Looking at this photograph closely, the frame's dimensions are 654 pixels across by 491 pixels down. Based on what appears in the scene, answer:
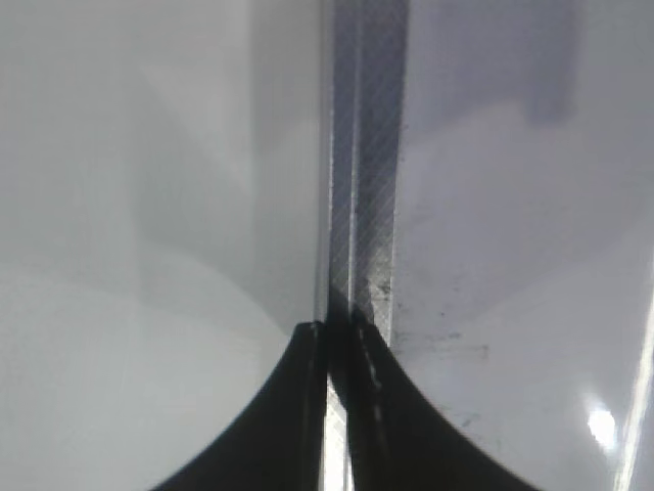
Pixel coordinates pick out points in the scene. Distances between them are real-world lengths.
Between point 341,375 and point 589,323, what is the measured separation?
69 mm

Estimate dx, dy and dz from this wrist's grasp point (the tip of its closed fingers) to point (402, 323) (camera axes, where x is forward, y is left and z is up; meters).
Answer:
(0.011, -0.017, 0.011)

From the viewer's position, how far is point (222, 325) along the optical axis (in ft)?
0.419

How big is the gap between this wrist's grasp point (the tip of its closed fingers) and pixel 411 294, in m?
0.028

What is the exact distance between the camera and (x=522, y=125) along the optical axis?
4.75 inches

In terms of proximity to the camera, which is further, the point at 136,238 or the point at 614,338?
the point at 614,338

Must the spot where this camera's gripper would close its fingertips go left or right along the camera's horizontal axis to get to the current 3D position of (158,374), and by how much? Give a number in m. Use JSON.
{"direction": "left", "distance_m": 0.046}

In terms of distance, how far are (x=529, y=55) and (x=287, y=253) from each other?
0.239 ft

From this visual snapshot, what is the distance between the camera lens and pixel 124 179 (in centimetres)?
11.5

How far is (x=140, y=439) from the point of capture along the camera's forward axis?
13.3 cm

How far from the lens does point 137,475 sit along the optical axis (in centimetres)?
13.6

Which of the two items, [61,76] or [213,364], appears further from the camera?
[213,364]

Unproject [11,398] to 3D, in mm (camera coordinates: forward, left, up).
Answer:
(126, 78, -42)

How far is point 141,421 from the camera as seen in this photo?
13.2cm

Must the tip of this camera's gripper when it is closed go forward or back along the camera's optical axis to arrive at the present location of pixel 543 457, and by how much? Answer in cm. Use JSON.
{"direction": "forward", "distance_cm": 2.8}

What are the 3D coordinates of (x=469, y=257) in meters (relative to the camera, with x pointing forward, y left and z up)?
(0.128, -0.036, -0.007)

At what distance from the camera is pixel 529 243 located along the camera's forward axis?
0.129m

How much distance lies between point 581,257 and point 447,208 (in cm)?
4.0

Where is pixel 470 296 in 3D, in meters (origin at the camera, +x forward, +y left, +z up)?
(0.131, -0.037, -0.017)

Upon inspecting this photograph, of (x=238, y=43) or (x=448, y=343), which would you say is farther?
(x=448, y=343)

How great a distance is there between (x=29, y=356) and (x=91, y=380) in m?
0.016

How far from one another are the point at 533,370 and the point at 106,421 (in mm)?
115

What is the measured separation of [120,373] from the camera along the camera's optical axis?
12.8 centimetres

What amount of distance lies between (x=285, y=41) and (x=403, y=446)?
0.277ft

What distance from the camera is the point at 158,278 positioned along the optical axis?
0.123 m
